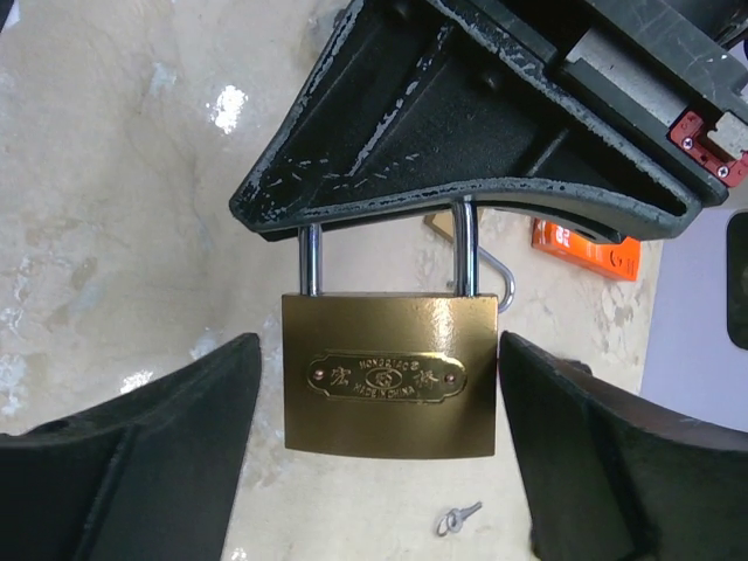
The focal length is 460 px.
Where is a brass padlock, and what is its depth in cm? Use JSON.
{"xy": [390, 373], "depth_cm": 13.7}
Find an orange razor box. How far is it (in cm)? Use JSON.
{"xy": [616, 262], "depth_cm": 51.7}
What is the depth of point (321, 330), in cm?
13.8
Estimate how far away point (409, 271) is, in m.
0.373
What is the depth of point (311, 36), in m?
0.317
